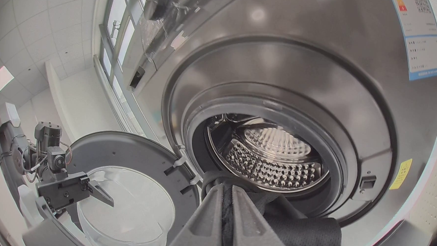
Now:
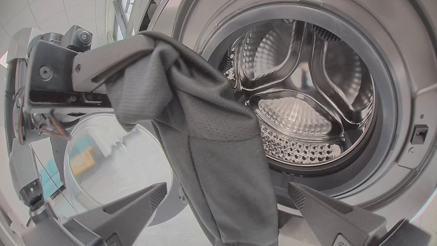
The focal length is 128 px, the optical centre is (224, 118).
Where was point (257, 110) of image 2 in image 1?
[244, 138]
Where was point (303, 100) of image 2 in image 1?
[283, 128]
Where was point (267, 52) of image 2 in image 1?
hidden
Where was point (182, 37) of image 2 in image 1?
[170, 104]
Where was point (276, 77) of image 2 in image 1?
hidden
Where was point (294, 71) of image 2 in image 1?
hidden
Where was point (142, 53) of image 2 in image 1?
moved
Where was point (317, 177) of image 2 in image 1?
[294, 201]
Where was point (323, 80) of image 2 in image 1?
hidden
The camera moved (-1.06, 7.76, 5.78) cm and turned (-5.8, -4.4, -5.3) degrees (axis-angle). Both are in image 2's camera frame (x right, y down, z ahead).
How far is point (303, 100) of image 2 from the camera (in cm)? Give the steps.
In image 1: (283, 128)
Lens distortion: too large to triangulate
Depth ≈ 39.0 cm
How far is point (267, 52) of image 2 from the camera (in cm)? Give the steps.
In image 1: hidden, so can't triangulate
Depth ≈ 39.8 cm
